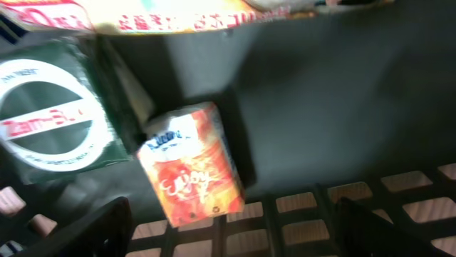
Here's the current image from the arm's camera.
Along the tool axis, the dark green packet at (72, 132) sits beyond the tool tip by 3 cm.
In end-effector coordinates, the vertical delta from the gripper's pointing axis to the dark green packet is 2 cm up.
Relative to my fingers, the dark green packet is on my left.
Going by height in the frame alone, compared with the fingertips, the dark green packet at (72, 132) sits higher.
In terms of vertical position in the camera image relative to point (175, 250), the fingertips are further up.
